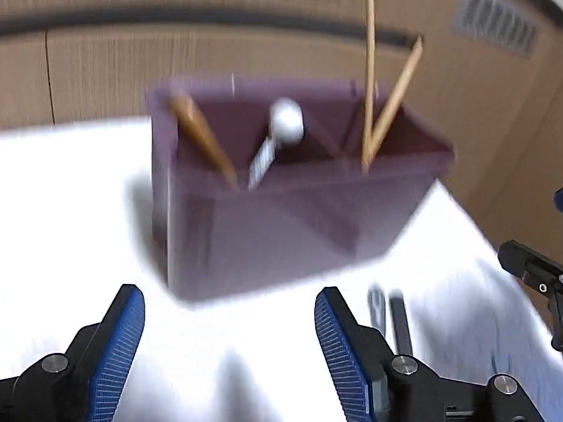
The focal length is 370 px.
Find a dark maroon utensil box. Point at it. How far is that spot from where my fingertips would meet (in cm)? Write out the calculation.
Where the fingertips would meet: pixel (226, 290), depth ~ 13.1 cm
Dark maroon utensil box: pixel (316, 215), depth ~ 18.7 cm
Forward = object depth - fingertip depth = 18.7 - 13.1 = 5.6 cm
Right of the fingertips ~ 4.7 cm
Down from the fingertips ~ -2.4 cm
Distance = sqrt(forward**2 + right**2 + down**2) = sqrt(5.6**2 + 4.7**2 + (-2.4)**2) = 7.7 cm
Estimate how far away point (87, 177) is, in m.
0.287
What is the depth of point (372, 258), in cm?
26.0
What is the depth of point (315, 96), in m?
0.231
